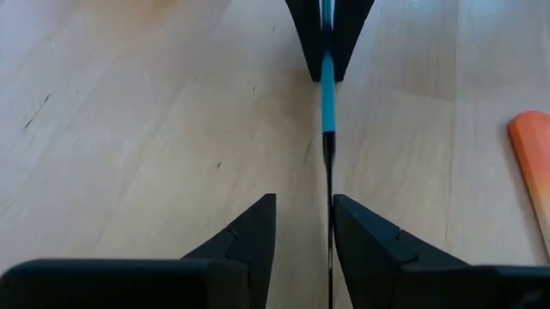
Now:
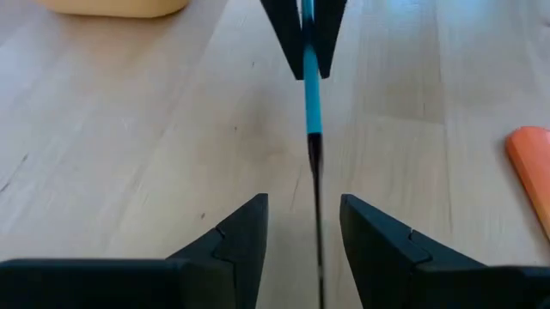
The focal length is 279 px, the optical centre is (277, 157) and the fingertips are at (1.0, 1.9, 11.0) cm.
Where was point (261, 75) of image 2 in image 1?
[281, 41]
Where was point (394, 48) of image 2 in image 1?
[413, 26]
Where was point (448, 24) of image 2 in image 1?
[468, 7]
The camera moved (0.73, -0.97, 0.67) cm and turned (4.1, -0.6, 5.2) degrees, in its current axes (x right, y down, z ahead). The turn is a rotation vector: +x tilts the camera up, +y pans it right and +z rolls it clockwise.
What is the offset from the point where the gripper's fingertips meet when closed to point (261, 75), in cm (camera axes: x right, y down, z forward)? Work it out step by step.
Match in image 1: (281, 41)
Lens distortion: small
With the camera's turn undone = (281, 41) rotated by (-4.1, 0.6, -5.2) degrees = (274, 64)
Shift in x = 274 - 261 = 13 px
Pixels from centre = 274 - 277 = -3 px
Depth = (focal length * move right - pixels from centre * move ahead) / shift = (279 * 0.73 - (-3) * 0.67) / 13 = (203.67 - (-2.01)) / 13 = 205.68 / 13 = 15.8 cm
Right of the camera = (x - centre x) * depth / focal length = (261 - 277) * 15.8 / 279 = -0.9 cm
Down from the camera = (y - centre y) * depth / focal length = (75 - 157) * 15.8 / 279 = -4.6 cm
Offset = (right, down, depth) - fingertips = (-0.9, -4.6, 15.8) - (1.0, 1.9, 11.0) = (-1.9, -6.5, 4.8) cm
Would closing now pinch that exact spot? no
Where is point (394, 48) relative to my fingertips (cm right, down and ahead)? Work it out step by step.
Match in image 1: (413, 26)
Lens distortion: small, but the parallax is too slight for a reliable depth
Estimated depth ~ 16.8 cm
Right of the camera = (x - centre x) * depth / focal length = (394 - 277) * 16.8 / 279 = 7.0 cm
Down from the camera = (y - centre y) * depth / focal length = (48 - 157) * 16.8 / 279 = -6.6 cm
Offset = (right, down, depth) - fingertips = (7.0, -6.6, 16.8) - (1.0, 1.9, 11.0) = (6.0, -8.5, 5.8) cm
Would closing now pinch that exact spot? no
